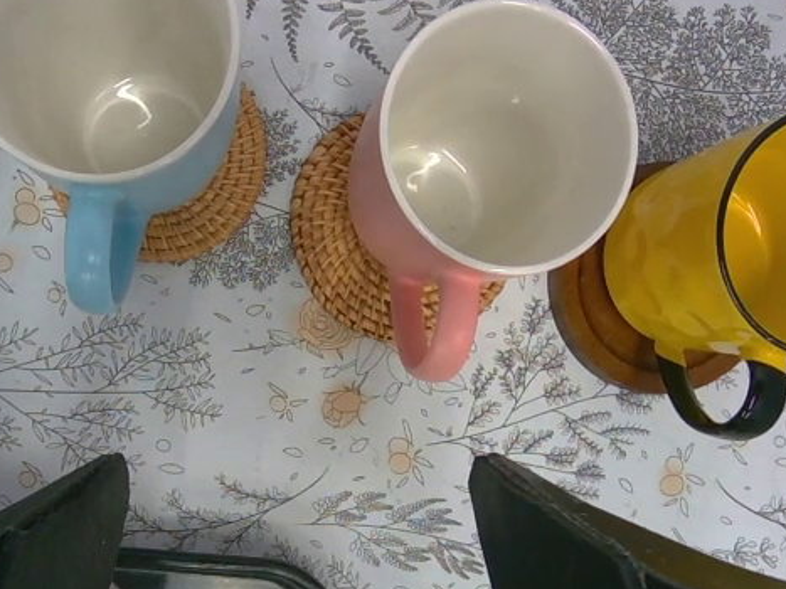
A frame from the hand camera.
does the gripper need to shift right to line up with the pink ceramic mug located at (x=495, y=153)
a: No
b: Yes
Answer: b: Yes
How much reach is still needed along the approach axis to get level with the blue strap handle?
a: 11.8 centimetres
b: 7.8 centimetres
Answer: b: 7.8 centimetres
How far would my fingertips travel in a straight line to get to the light blue glazed ceramic mug located at (x=100, y=78)?
a: 20.8 centimetres
b: 36.5 centimetres
Answer: a: 20.8 centimetres
What's the depth of the pink ceramic mug located at (x=495, y=153) in this frame?
a: 27.1 centimetres
b: 19.0 centimetres
c: 38.6 centimetres
Answer: a: 27.1 centimetres
Horizontally speaking, is the blue strap handle right of the tool tip?
a: Yes
b: No
Answer: b: No
